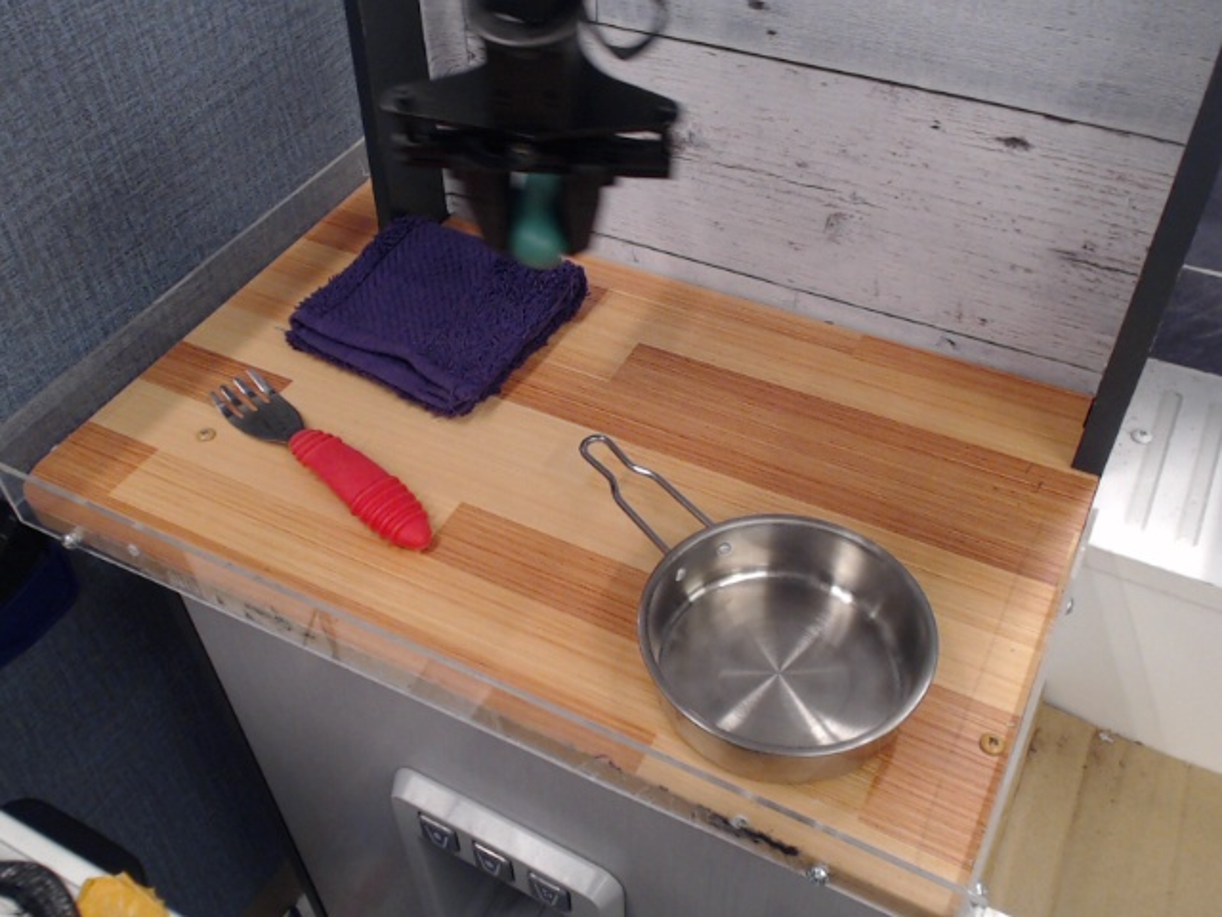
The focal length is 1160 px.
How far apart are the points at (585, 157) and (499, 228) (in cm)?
4.9
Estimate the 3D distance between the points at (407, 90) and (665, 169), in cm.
9.6
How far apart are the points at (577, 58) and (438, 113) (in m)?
0.056
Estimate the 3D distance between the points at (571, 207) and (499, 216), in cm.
2.9
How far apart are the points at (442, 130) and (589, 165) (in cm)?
5.7
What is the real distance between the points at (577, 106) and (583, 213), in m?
0.042
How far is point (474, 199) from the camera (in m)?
0.431
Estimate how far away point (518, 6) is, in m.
0.358
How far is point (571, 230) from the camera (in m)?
0.445
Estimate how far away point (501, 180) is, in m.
0.443
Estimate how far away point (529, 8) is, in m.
0.357
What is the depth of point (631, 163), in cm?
42.4
